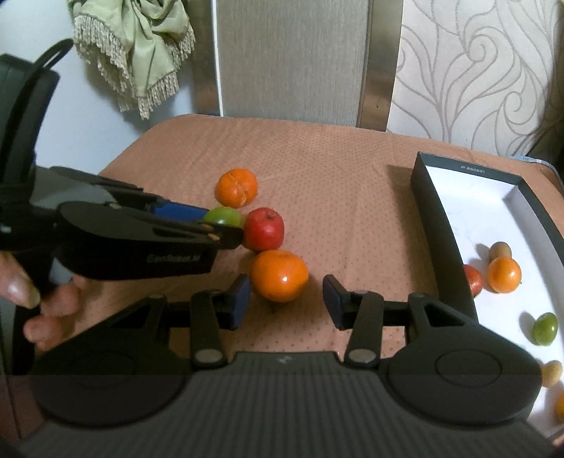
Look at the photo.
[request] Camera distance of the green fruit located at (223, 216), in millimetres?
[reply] 209
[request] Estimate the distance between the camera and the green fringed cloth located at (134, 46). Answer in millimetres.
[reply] 316
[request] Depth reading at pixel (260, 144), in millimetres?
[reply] 350
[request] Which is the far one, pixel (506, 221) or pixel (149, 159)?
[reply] pixel (149, 159)
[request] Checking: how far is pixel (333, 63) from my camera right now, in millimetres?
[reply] 405
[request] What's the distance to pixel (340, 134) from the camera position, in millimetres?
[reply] 381
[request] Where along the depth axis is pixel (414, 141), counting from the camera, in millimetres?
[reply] 380
